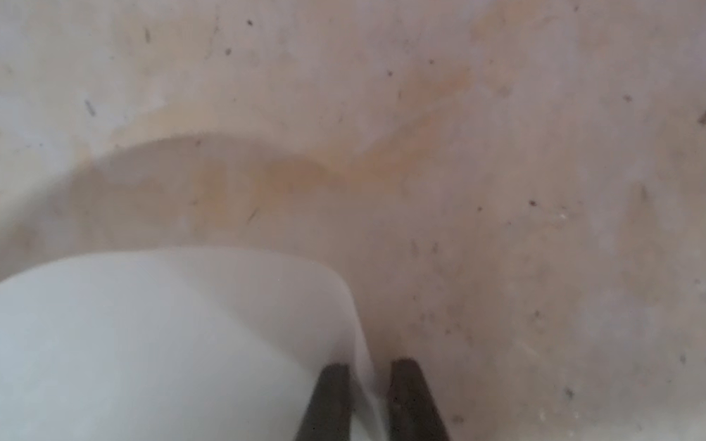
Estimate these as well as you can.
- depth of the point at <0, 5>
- 92 millimeters
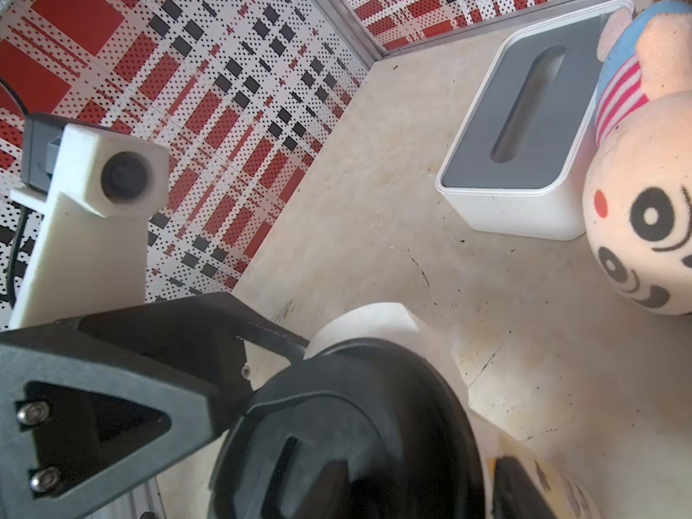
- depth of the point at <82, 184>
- 164 millimeters
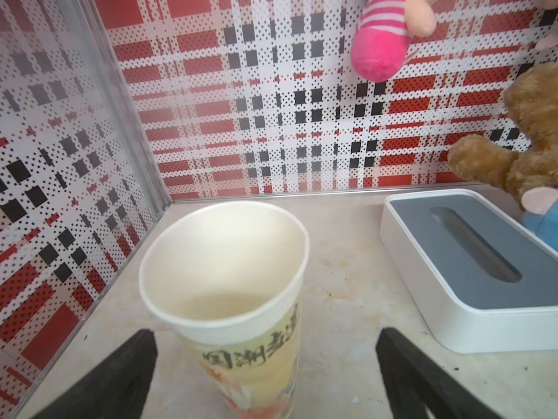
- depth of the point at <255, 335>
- 103 millimeters
